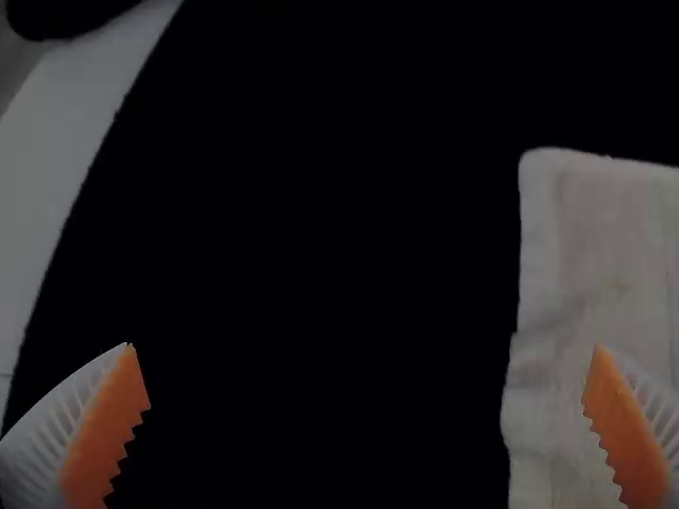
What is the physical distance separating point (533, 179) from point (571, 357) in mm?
104

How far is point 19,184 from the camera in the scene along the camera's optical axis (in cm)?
40.4

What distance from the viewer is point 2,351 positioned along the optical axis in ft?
0.981

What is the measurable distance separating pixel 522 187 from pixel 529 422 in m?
0.127

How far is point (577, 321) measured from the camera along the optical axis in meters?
0.225

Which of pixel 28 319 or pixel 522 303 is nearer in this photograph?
pixel 522 303

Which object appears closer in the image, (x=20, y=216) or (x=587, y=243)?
(x=587, y=243)

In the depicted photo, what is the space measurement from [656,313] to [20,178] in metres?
0.451

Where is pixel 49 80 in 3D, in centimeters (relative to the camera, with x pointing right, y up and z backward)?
(-30.3, 18.0, -50.9)

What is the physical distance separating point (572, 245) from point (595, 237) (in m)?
0.013

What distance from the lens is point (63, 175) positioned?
39.1 centimetres

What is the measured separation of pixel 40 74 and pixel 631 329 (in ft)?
1.957

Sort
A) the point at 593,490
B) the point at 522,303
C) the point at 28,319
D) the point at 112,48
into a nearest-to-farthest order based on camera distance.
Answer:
the point at 593,490 < the point at 522,303 < the point at 28,319 < the point at 112,48

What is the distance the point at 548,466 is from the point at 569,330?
5.9 cm

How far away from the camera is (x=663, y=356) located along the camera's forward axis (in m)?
0.209

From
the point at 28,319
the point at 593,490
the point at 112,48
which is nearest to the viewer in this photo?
the point at 593,490

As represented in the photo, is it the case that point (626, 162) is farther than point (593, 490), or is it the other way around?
point (626, 162)

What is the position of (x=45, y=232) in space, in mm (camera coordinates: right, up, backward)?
(-203, 16, -355)

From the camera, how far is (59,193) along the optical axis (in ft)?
1.243

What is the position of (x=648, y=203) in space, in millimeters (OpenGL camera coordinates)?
(154, 26, -258)

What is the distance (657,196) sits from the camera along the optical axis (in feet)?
0.853

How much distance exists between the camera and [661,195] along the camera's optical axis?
0.259 metres

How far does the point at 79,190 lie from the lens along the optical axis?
36.3 centimetres
